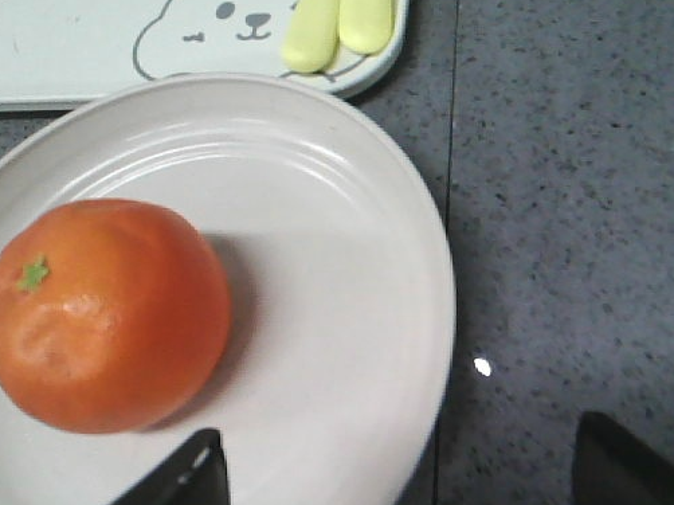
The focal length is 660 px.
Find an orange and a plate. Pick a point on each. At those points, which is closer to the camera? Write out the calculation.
Orange: pixel (108, 304), depth ≈ 17.6 cm
Plate: pixel (320, 218), depth ≈ 24.0 cm
Depths: 17.6 < 24.0
Closer: orange
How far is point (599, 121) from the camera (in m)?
0.241
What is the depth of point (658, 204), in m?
0.221
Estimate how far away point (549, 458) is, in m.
0.190
